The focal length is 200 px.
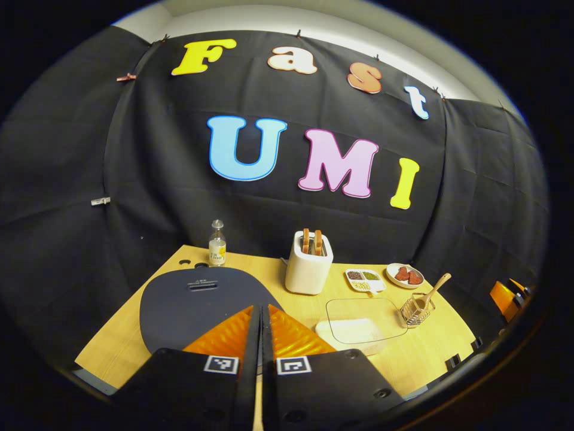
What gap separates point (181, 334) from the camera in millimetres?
166

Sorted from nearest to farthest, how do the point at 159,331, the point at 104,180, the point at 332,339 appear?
the point at 159,331 < the point at 332,339 < the point at 104,180

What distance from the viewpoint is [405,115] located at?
0.758m

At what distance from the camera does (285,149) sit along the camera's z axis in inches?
29.98

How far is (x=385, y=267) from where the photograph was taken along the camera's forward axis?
2.703 feet

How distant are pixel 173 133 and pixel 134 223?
0.499 metres

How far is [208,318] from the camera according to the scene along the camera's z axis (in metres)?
0.208

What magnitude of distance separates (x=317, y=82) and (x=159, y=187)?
2.948ft

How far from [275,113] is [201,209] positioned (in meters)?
0.568

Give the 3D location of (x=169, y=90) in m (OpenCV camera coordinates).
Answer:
(-0.522, -0.686, 0.582)

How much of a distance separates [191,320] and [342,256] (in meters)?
0.837

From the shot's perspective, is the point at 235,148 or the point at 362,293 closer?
the point at 362,293

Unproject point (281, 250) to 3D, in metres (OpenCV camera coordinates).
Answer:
(-0.024, 0.184, 0.871)

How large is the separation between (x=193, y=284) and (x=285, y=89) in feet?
2.878

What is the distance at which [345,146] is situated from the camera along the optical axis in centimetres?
78.6

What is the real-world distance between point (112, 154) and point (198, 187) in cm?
49.0

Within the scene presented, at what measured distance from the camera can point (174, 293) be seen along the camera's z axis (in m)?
0.239

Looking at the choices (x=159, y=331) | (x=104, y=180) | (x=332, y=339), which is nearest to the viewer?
(x=159, y=331)

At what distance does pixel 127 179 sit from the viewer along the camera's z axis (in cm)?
62.0

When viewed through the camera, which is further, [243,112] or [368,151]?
[368,151]

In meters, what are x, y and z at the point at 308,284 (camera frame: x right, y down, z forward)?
(0.072, 0.246, 0.568)

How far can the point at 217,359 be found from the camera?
5.9 cm

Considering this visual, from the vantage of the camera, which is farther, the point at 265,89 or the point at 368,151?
the point at 368,151
